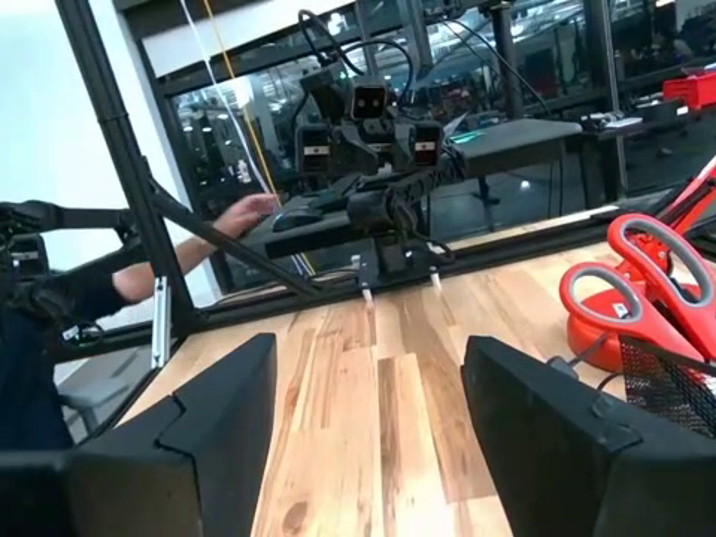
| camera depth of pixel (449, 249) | 0.787 m |
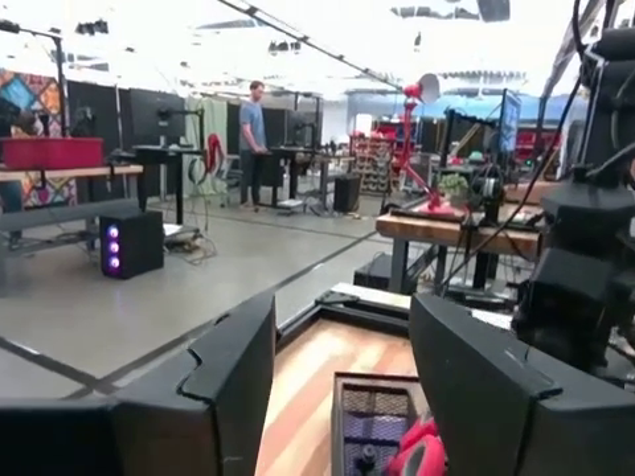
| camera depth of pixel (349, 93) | 5.458 m |
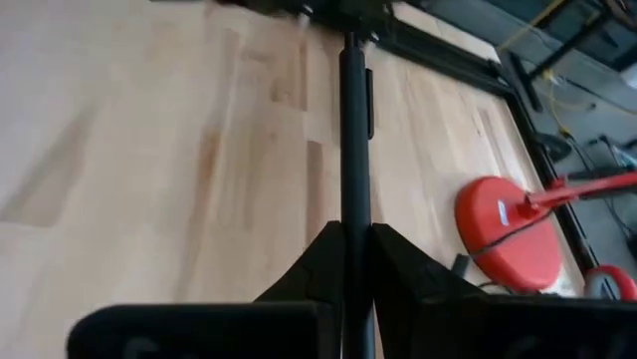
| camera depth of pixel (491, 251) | 0.356 m |
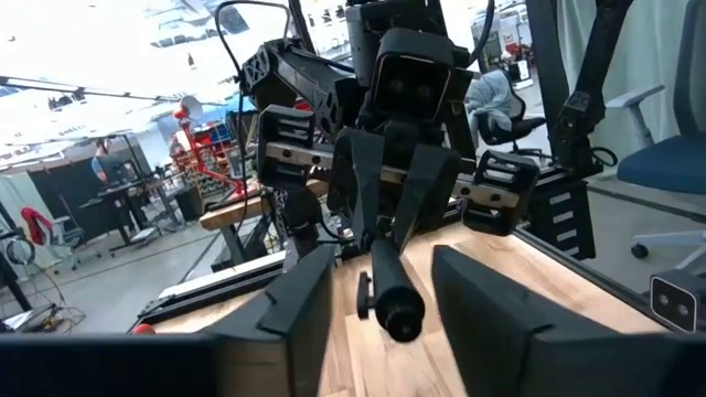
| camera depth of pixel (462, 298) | 0.084 m |
